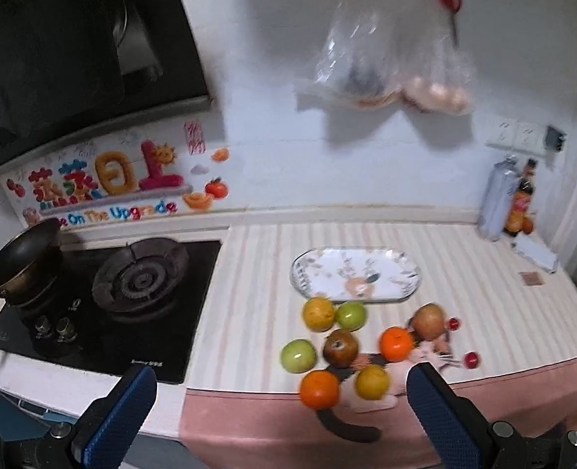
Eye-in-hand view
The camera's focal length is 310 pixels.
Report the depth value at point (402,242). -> 74.4 cm.
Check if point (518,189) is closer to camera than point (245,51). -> Nope.
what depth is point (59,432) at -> 5.4 cm.
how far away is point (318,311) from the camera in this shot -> 51.9 cm.
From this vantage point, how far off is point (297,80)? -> 58.1 cm.
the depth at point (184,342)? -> 53.3 cm.
